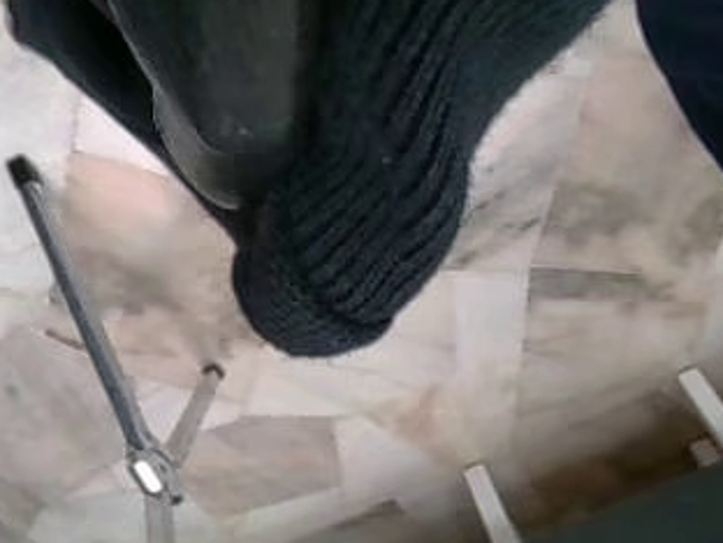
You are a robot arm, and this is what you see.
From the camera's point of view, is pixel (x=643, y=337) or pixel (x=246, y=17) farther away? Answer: pixel (x=643, y=337)
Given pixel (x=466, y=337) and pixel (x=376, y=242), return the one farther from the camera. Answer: pixel (x=466, y=337)
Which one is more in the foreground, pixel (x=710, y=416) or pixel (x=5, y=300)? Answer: pixel (x=5, y=300)
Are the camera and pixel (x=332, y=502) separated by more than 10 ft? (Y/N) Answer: N.
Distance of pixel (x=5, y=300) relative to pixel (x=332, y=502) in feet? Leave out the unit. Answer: 2.4
